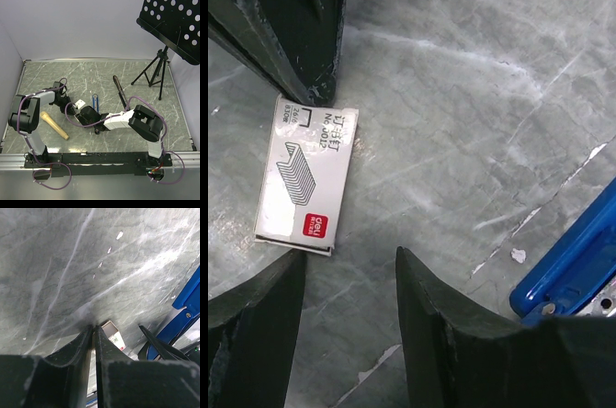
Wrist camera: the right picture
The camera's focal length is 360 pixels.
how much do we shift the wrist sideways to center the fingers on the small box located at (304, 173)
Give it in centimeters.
1.8 centimeters to the left.
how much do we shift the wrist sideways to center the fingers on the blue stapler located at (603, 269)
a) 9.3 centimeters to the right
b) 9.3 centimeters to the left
a
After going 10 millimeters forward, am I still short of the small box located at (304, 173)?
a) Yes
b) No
a
